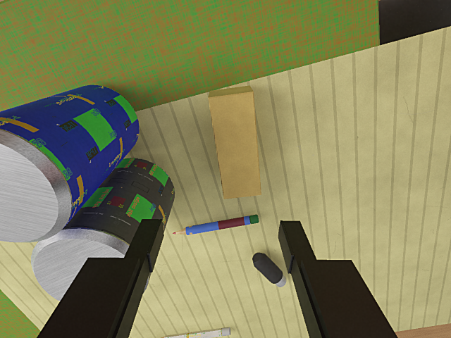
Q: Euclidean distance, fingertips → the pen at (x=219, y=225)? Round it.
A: About 16 centimetres
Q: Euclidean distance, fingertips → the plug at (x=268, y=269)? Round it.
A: About 20 centimetres
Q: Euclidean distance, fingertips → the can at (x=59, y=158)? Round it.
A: About 8 centimetres
